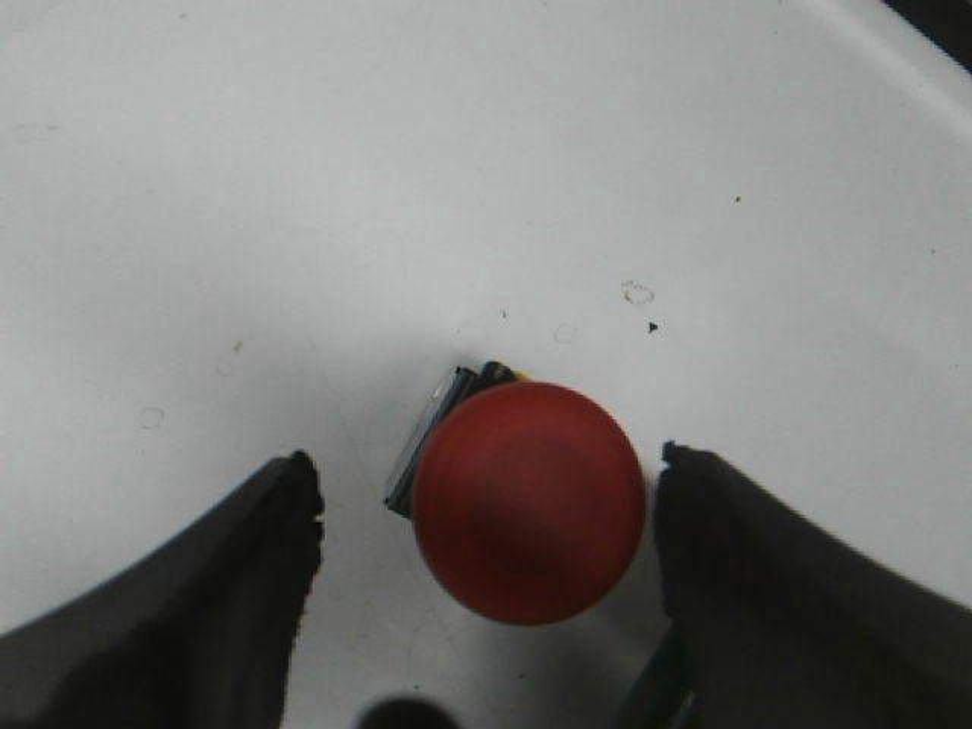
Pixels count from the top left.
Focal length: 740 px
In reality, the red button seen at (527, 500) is 3.8 centimeters wide.
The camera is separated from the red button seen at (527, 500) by 11.9 centimeters.
